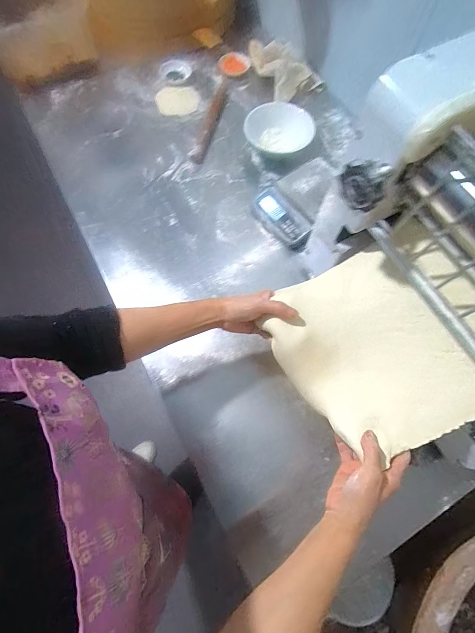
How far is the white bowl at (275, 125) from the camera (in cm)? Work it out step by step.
Endpoints: (243, 128), (316, 128)
True size ~ 19.7 cm
Size in the image = 316 - 243 = 73 px
Focal length ~ 310 px
Distance from the camera = focal length * true size / size in the image = 310 * 19.7 / 73 = 83.7 cm
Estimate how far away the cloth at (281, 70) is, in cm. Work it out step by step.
Endpoints: (251, 39), (292, 99)
True size ~ 23.6 cm
Size in the image = sqrt((292 - 251)**2 + (99 - 39)**2) = 73 px
Distance from the camera = focal length * true size / size in the image = 310 * 23.6 / 73 = 100.2 cm
